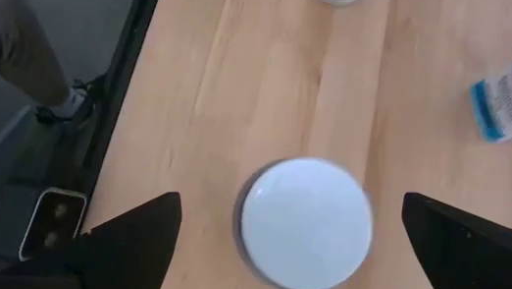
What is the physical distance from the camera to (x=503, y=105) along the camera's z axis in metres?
0.211

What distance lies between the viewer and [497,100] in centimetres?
21.5

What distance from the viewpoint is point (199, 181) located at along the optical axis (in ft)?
0.775

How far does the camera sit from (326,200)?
0.118 meters

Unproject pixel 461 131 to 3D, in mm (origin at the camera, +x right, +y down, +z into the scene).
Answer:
(161, -10, 242)

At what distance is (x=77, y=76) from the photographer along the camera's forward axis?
103.0 centimetres

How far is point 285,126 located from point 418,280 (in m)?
0.145

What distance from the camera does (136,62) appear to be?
262 mm

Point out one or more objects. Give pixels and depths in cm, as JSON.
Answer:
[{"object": "cap", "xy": [304, 223], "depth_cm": 11.6}]

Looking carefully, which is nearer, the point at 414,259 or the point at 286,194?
the point at 286,194

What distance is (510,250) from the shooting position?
0.209 ft

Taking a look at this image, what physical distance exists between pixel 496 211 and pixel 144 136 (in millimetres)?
270

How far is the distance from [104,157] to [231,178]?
0.319 ft

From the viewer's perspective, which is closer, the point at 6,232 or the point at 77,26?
the point at 6,232

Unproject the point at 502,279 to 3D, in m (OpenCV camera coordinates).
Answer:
(0.053, 0.029, 0.066)

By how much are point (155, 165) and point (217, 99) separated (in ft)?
0.226

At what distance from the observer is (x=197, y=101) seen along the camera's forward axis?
252mm

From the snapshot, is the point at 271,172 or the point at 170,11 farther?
the point at 170,11
